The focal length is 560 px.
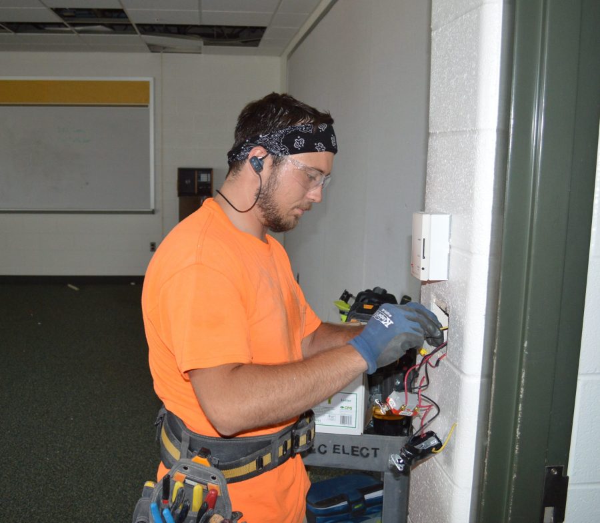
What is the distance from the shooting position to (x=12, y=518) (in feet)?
7.47

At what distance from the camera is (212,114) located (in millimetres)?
6523

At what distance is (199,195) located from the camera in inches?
254

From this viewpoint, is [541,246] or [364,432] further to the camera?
[364,432]

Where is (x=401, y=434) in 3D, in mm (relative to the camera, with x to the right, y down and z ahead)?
(275, 473, 1521)

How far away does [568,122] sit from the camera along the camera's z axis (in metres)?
0.86

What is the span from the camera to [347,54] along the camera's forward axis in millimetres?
3291

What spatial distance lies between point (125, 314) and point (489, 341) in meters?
4.99

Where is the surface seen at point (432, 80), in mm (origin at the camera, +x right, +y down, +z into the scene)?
(275, -377, 1159)

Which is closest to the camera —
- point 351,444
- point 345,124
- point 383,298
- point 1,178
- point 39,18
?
point 351,444

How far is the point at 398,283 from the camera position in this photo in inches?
98.7

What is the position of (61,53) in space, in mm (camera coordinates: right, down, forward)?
(-2711, -2366, 6348)

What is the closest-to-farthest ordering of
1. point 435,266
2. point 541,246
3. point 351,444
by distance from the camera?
point 541,246 < point 435,266 < point 351,444

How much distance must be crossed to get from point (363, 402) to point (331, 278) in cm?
231

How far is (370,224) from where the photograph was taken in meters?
2.87

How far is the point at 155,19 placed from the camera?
195 inches

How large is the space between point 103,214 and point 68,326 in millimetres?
2041

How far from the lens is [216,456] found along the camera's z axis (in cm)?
112

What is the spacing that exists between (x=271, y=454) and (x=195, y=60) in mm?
6008

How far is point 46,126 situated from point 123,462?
4.95 m

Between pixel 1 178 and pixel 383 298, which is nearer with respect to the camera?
pixel 383 298

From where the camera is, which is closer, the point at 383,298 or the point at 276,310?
the point at 276,310

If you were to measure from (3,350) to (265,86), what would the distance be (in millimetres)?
3987
